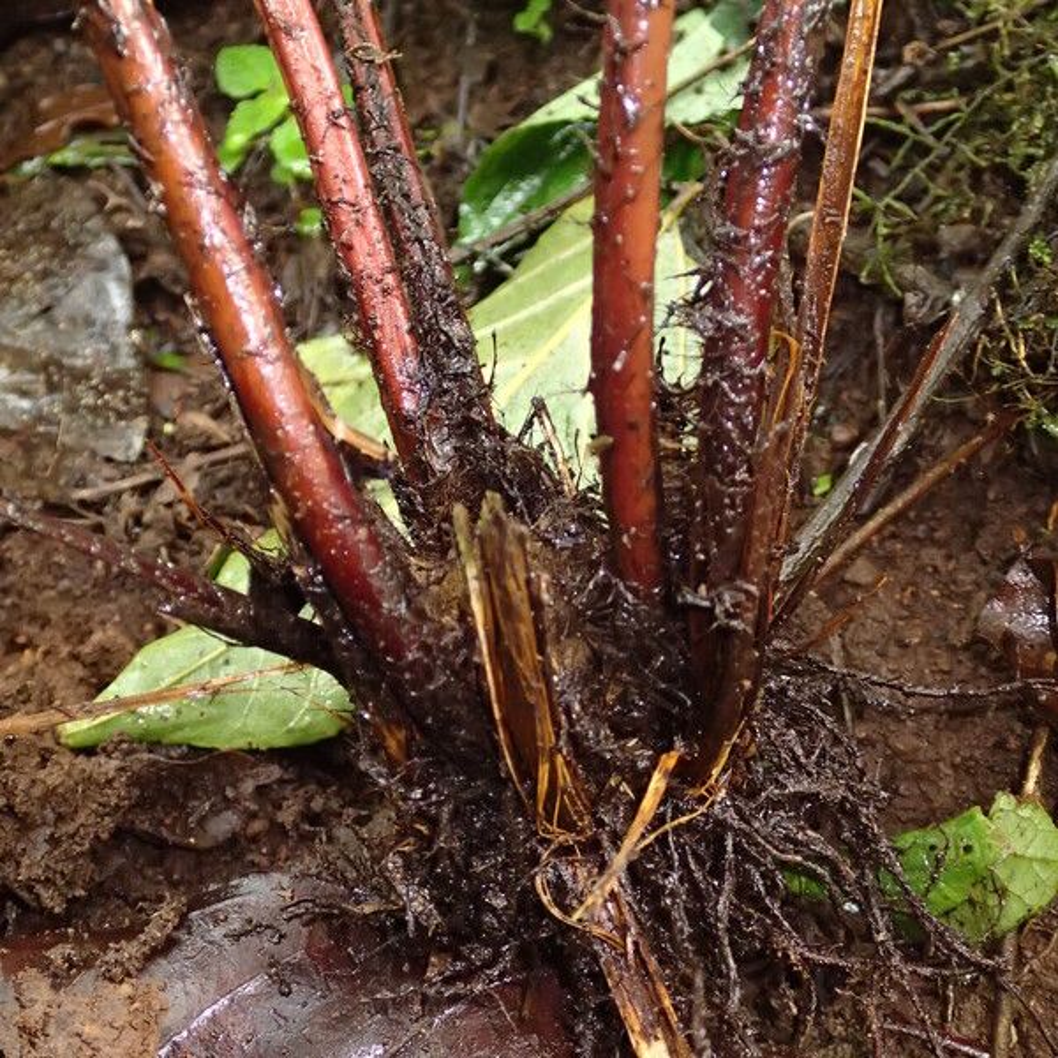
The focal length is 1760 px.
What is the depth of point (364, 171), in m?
0.268
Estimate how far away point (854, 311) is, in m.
0.340
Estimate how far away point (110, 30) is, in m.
0.225
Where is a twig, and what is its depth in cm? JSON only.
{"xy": [914, 494], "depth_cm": 31.0}
